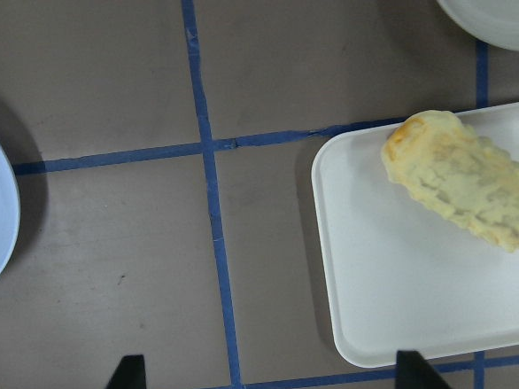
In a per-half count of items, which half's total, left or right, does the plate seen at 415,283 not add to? left
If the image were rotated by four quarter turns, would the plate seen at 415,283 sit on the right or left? right
